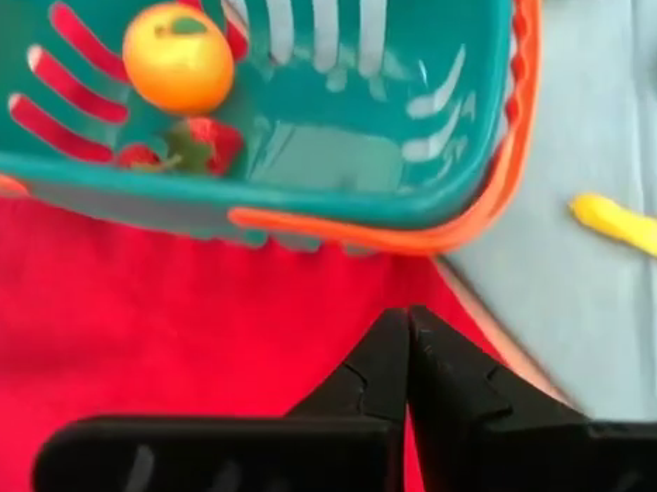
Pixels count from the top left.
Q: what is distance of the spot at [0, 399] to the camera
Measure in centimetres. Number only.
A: 21.5
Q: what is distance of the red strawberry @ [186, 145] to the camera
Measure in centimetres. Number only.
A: 22.8
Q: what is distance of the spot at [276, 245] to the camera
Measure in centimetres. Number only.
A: 22.7
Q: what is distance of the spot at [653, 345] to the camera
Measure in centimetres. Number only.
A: 19.7
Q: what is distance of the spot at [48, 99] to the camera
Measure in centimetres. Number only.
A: 23.1
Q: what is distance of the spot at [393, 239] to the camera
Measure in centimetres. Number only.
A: 13.0
